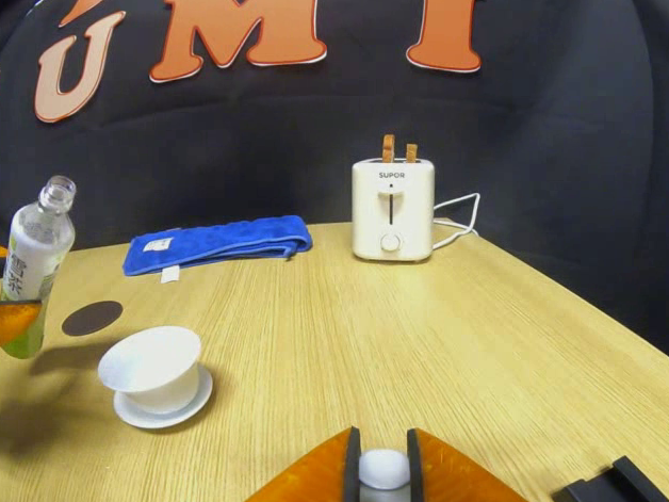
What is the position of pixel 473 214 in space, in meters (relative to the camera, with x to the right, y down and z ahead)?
(0.315, -0.100, 0.733)

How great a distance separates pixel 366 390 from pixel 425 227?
0.340 m

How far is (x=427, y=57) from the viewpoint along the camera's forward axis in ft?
1.966

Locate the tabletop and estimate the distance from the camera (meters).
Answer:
[440, 339], 0.306 meters

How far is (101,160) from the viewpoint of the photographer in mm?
621

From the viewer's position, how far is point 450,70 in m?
0.613

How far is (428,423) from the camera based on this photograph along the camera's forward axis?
195 mm

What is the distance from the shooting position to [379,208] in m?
0.507

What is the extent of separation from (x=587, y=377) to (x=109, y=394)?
42.1cm

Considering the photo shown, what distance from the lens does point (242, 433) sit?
0.197 meters

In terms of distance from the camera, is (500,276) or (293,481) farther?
(500,276)

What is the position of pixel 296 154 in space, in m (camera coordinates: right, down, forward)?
(-0.082, -0.230, 0.685)

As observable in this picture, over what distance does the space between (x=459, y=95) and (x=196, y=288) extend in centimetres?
66.6

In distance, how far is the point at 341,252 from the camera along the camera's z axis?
1.949 ft

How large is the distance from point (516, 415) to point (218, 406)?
0.725 feet

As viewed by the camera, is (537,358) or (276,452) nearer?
(276,452)

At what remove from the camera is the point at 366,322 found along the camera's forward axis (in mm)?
351

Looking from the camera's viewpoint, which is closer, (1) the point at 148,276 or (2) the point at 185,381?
(2) the point at 185,381
